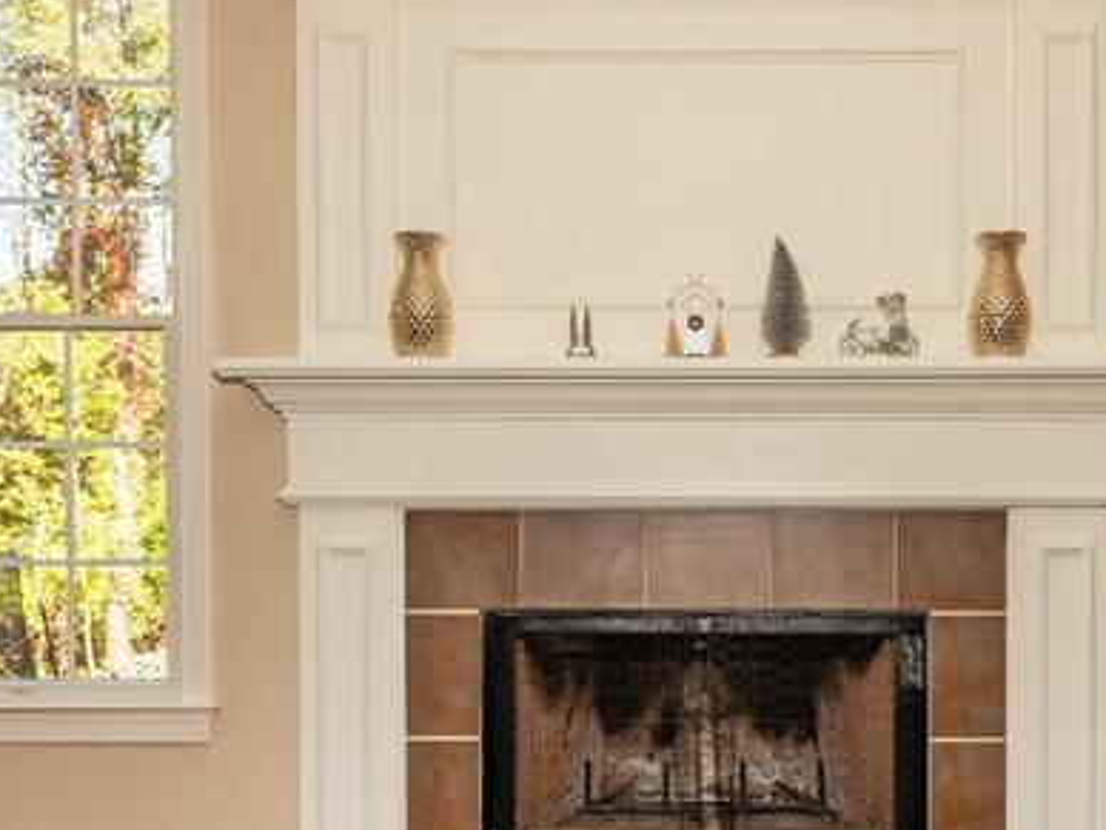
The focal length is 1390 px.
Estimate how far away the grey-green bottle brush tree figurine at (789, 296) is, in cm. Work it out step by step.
Endpoints: (783, 238), (783, 357)
Actual span ~ 28.9 cm
Span in the image = 357 - 238 = 119 px
Depth = focal length * actual span / span in the image = 1390 * 28.9 / 119 = 337.6 cm
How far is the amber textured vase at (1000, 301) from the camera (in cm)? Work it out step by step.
Endpoints: (1000, 230), (1000, 357)
Actual span ~ 30.4 cm
Span in the image = 357 - 230 = 127 px
Depth = focal length * actual span / span in the image = 1390 * 30.4 / 127 = 332.7 cm
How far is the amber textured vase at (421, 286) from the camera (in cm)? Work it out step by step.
Endpoints: (422, 229), (421, 357)
Actual span ~ 30.7 cm
Span in the image = sqrt((422 - 421)**2 + (357 - 229)**2) = 128 px
Depth = focal length * actual span / span in the image = 1390 * 30.7 / 128 = 333.4 cm
